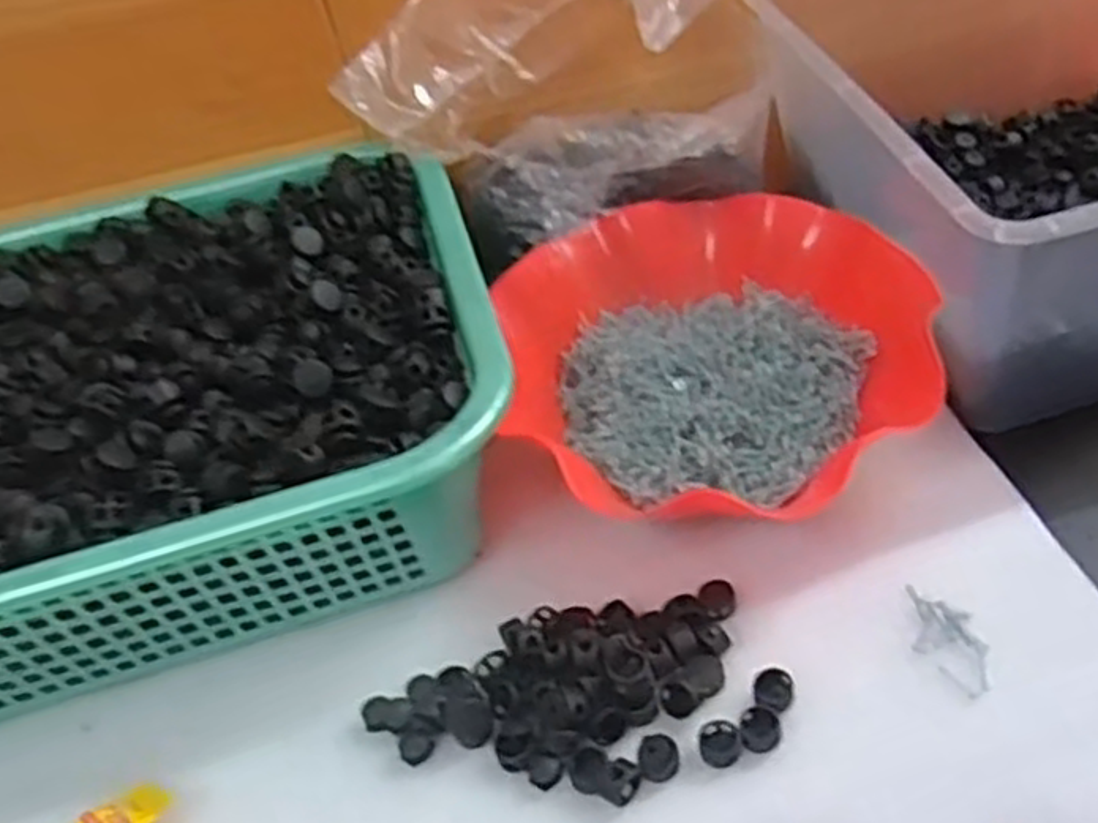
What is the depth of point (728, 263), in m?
0.498
